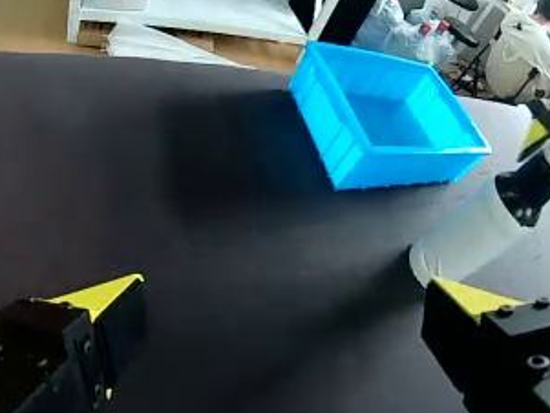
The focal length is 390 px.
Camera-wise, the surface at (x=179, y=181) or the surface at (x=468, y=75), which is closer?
the surface at (x=179, y=181)

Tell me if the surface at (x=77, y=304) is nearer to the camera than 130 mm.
yes

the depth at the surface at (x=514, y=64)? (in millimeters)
1634 mm

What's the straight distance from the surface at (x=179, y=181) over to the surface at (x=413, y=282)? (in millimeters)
250 mm

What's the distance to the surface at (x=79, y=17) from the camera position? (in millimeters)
1238 mm

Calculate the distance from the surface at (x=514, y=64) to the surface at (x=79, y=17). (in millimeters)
2084 mm

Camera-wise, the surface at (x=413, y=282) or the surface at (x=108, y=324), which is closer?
the surface at (x=108, y=324)

